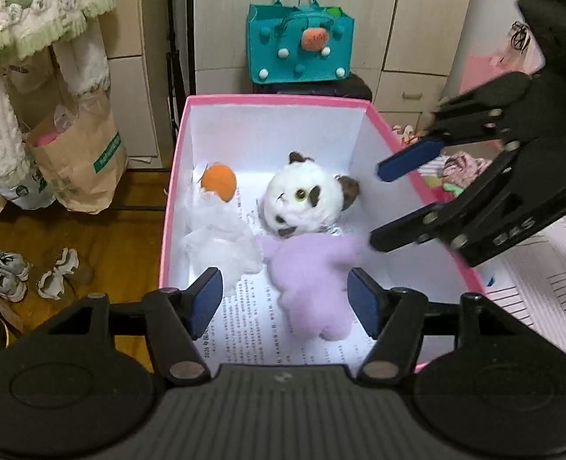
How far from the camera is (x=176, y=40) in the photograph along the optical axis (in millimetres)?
1046

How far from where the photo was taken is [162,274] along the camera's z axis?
0.176m

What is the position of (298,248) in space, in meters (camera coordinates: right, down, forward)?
(0.014, 0.017, 0.294)

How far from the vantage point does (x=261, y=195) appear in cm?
37.7

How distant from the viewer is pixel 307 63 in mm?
839

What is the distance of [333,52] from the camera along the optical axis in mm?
827

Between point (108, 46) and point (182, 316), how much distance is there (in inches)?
46.62

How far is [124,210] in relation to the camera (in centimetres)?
118.2

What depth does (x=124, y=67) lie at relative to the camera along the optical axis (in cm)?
98.0

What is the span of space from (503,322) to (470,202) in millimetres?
89

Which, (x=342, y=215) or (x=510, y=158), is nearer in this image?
(x=510, y=158)

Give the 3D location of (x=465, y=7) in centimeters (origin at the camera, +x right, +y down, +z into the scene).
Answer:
(72.5, -84.7, 92.0)

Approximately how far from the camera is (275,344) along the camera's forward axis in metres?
0.265

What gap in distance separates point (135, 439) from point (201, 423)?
0.037 feet

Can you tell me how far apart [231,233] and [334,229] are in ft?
0.409

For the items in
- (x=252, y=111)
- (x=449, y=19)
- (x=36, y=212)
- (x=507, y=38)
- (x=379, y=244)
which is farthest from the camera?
(x=36, y=212)

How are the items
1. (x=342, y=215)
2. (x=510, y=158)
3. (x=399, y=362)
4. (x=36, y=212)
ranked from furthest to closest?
(x=36, y=212) → (x=342, y=215) → (x=510, y=158) → (x=399, y=362)

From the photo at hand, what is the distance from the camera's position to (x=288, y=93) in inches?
34.07

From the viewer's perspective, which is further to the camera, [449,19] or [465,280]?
[449,19]

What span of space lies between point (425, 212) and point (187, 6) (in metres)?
0.748

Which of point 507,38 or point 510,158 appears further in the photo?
point 507,38

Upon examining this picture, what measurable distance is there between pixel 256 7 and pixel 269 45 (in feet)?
0.494

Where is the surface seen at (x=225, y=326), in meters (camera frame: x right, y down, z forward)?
(-0.048, 0.082, 0.269)
